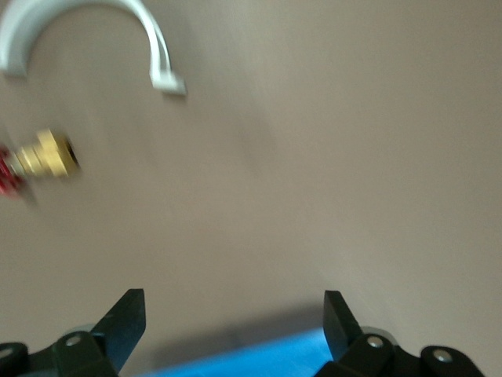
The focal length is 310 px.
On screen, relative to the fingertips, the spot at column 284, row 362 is lower.
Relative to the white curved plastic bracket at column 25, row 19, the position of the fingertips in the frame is lower.
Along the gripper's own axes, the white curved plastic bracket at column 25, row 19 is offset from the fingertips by 213 mm left, 219 mm up and 151 mm forward.
